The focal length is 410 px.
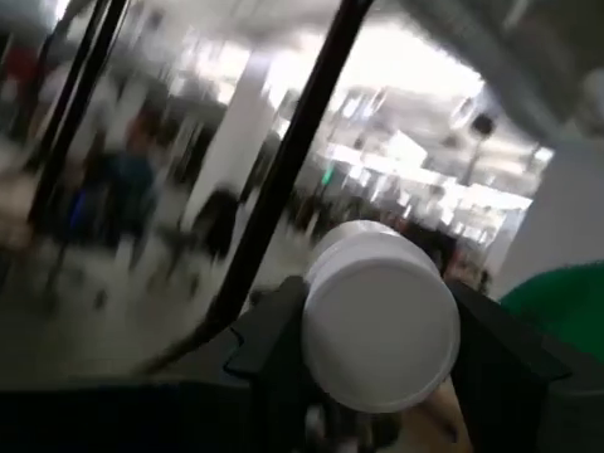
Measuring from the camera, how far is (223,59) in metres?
3.026

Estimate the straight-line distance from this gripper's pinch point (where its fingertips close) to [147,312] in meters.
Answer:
2.999

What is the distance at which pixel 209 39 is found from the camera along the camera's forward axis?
2.988 metres

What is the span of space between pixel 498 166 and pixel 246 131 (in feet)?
6.988

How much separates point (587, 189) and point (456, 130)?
3.782 ft

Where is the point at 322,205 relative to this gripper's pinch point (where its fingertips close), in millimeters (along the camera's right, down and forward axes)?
(156, -189, 3222)

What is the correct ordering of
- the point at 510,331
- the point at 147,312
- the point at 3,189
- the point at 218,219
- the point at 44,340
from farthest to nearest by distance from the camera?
the point at 218,219
the point at 147,312
the point at 44,340
the point at 3,189
the point at 510,331

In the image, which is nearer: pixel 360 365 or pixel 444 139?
pixel 360 365

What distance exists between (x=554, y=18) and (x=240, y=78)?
2234mm

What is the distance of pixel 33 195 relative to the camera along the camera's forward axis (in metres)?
1.648

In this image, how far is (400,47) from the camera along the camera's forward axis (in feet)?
10.665

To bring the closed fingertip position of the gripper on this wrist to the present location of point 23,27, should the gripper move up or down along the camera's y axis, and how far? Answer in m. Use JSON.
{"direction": "up", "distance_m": 1.119}

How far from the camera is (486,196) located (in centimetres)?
337.2

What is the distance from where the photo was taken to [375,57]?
3263 mm

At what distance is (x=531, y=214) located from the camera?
323.8 centimetres

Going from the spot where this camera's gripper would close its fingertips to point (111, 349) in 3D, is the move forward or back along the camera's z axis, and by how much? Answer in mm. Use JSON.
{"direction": "forward", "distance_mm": 2282}

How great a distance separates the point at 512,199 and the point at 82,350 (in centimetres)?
330.2

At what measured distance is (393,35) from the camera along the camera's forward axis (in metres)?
3.236

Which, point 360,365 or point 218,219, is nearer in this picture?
point 360,365

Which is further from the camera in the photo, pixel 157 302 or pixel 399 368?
pixel 157 302

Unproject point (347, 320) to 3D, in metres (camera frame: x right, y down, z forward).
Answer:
(0.010, 0.020, 0.086)

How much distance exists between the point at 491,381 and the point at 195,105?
3.177 meters

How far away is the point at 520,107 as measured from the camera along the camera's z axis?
3.256 metres

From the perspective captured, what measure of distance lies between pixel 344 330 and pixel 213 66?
3223 mm

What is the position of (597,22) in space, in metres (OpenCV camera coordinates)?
(1.932, -1.344, 2.476)

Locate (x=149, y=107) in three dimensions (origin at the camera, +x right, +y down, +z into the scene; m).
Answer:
(-1.057, -0.830, 2.959)

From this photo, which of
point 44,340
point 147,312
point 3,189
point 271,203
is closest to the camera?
point 271,203
